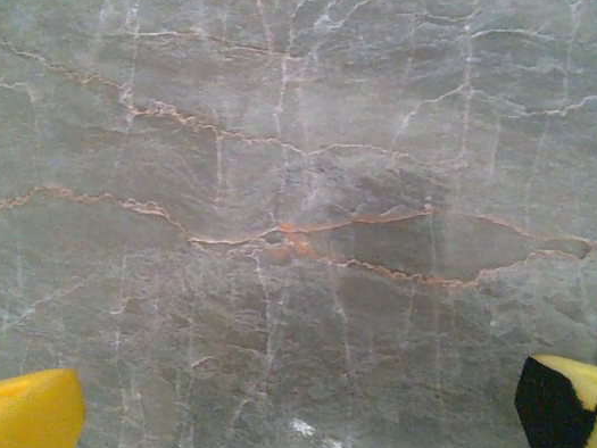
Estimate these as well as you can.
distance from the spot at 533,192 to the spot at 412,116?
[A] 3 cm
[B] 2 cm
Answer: [A] 3 cm
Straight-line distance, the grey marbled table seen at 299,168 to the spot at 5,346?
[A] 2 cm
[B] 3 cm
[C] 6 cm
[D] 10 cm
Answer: [D] 10 cm
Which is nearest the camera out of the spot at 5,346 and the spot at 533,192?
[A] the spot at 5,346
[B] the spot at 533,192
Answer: [B] the spot at 533,192
